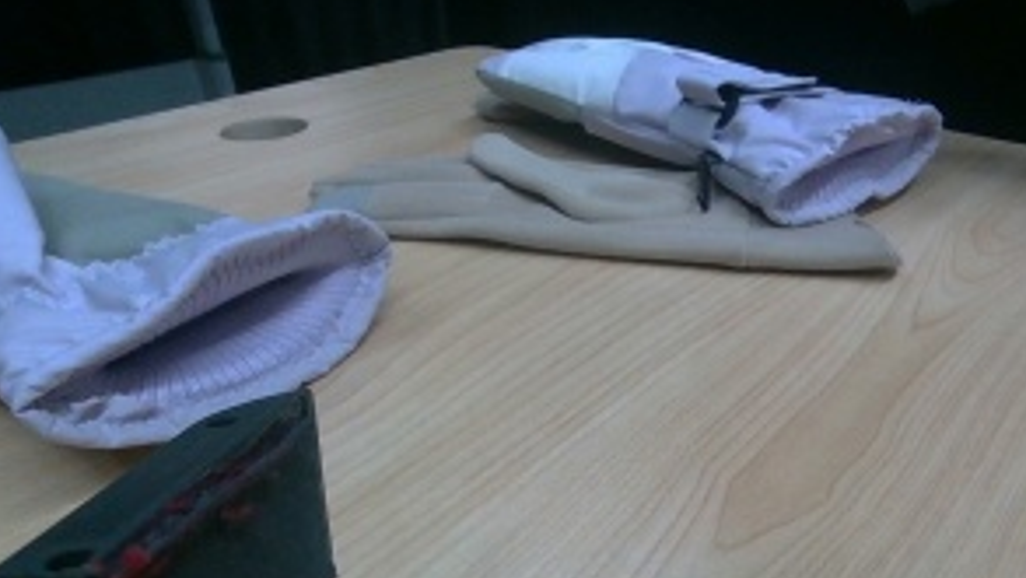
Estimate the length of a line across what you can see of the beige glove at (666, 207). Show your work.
Physical span ≈ 22.9 cm
Opposite edges: (343, 175), (872, 228)
Span in pixels = √((872 - 343)² + (228 - 175)²) = 532 px
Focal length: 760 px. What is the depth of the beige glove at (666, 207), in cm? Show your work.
Distance = focal length · physical span / span in pixels = 760 · 22.9 / 532 = 32.7 cm
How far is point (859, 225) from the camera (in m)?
0.32
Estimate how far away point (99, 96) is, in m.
1.08
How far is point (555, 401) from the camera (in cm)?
22.4
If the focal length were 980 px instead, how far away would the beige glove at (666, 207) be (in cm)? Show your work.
Distance = focal length · physical span / span in pixels = 980 · 22.9 / 532 = 42.2 cm
